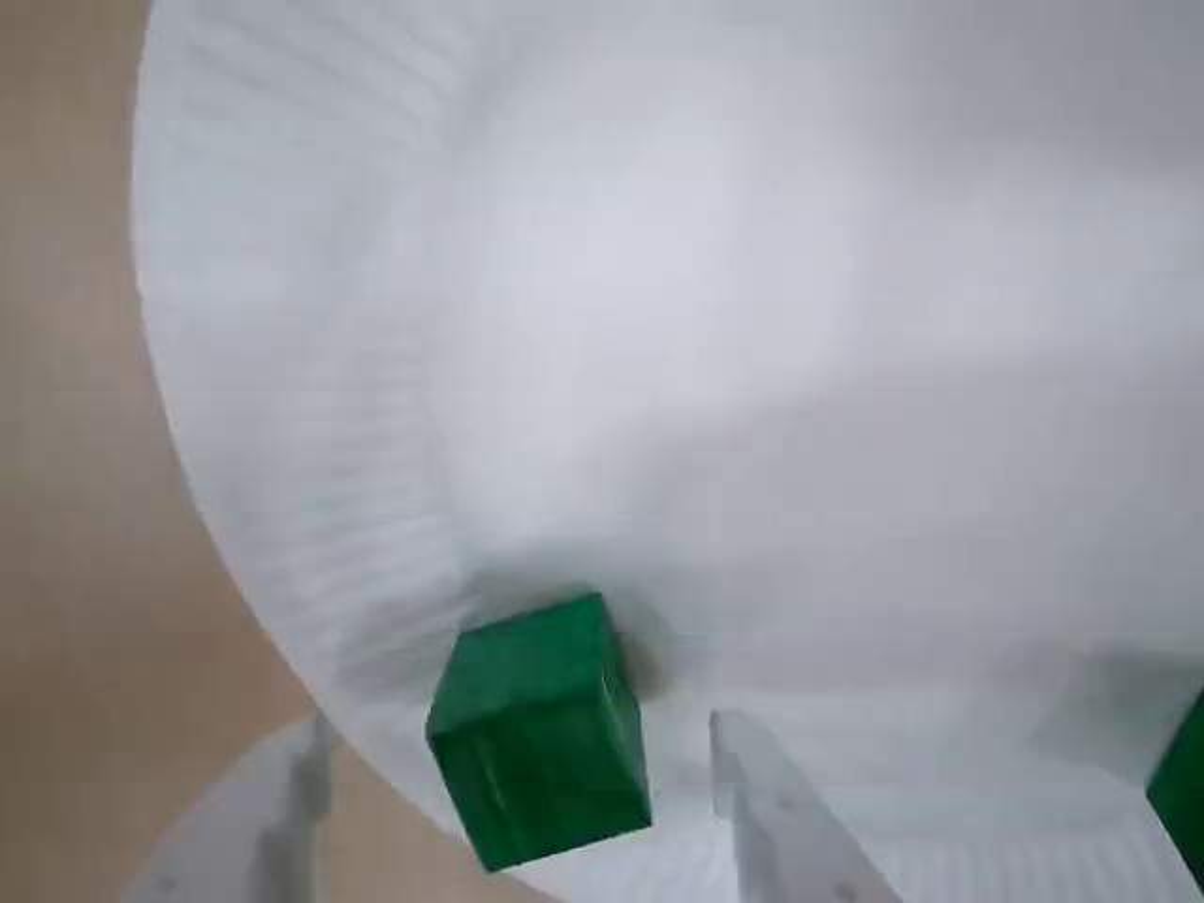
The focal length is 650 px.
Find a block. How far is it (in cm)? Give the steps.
Location: (533, 723)
Opposite edges: (502, 621), (569, 847)
Span in pixels = sqrt((569 - 502)^2 + (847 - 621)^2) = 236 px
Real span: about 2.9 cm
Depth = focal length * real span / span in pixels = 650 * 2.9 / 236 = 8.0 cm
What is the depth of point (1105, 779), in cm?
9.1
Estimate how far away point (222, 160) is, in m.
0.072
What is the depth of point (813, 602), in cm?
8.7
